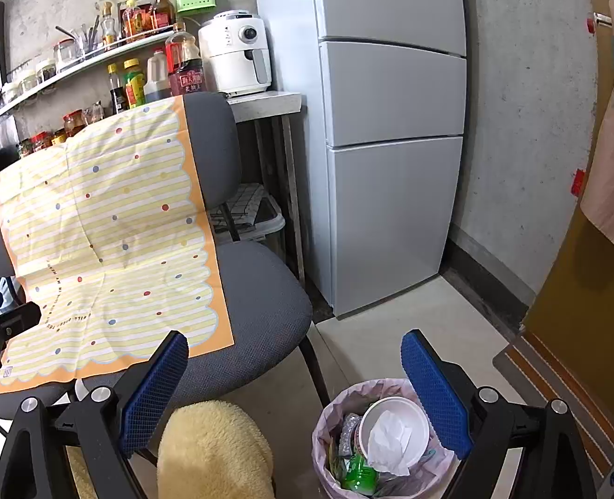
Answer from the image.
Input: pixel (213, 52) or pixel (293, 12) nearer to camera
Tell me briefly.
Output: That would be pixel (293, 12).
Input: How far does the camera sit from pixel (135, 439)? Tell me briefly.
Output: It's about 57 millimetres away.
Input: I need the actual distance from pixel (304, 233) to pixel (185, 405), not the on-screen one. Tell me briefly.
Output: My estimate is 769 millimetres.
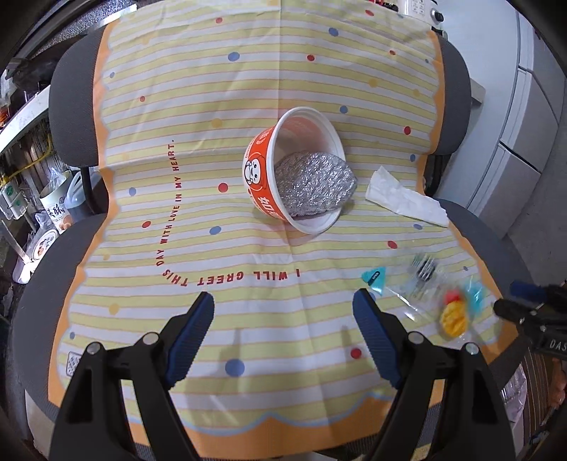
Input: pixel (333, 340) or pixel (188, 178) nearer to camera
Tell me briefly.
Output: That would be pixel (333, 340).
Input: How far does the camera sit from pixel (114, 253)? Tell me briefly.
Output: It's about 228 millimetres away.
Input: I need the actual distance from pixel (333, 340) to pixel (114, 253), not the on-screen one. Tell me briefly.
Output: My estimate is 282 millimetres.
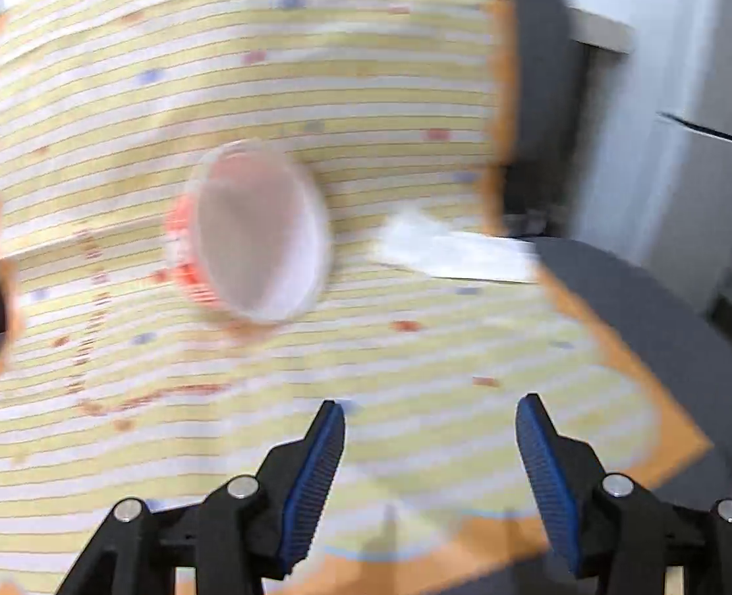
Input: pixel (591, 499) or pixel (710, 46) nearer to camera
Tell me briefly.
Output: That would be pixel (591, 499).
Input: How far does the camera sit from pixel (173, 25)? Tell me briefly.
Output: It's about 271 millimetres away.
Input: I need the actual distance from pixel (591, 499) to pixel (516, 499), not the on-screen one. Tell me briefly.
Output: My estimate is 151 millimetres.
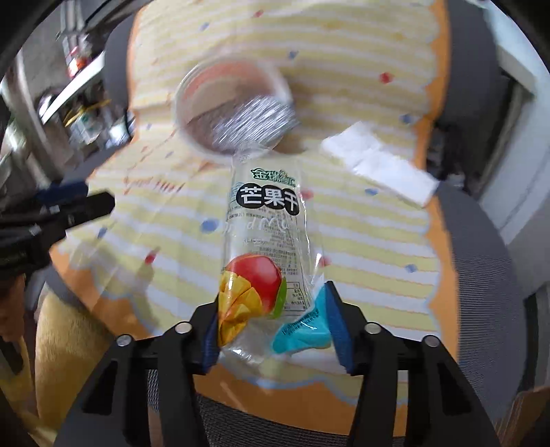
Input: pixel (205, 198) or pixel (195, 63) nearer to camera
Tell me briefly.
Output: That would be pixel (205, 198).
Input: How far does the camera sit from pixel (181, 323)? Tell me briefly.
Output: It's about 76 millimetres away.
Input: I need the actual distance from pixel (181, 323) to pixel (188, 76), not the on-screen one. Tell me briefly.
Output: My estimate is 248 millimetres.
